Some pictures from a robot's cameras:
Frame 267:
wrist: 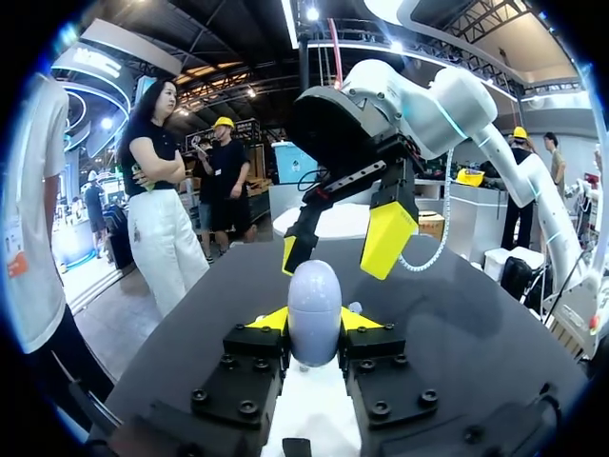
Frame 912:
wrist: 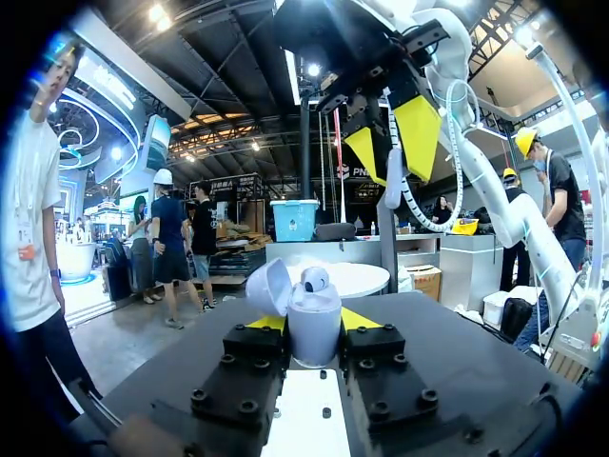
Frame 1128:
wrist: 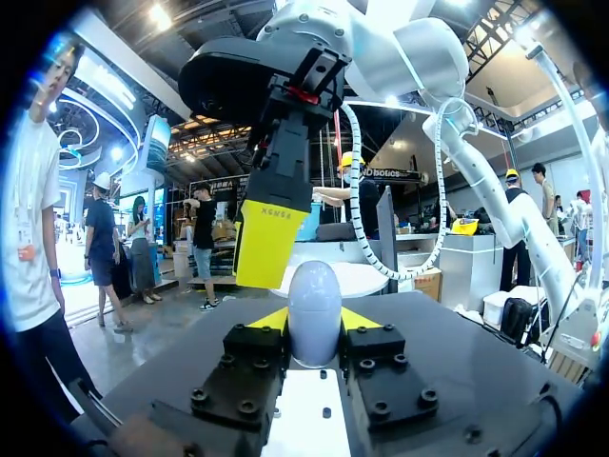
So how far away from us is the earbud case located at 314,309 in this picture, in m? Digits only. 0.08
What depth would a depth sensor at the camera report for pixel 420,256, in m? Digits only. 2.33
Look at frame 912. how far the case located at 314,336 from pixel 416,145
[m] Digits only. 0.10
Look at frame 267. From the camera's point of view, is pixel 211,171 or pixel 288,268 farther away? pixel 211,171
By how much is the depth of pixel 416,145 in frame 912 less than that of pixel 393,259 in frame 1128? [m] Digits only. 0.87
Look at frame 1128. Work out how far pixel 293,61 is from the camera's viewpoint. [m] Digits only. 0.09
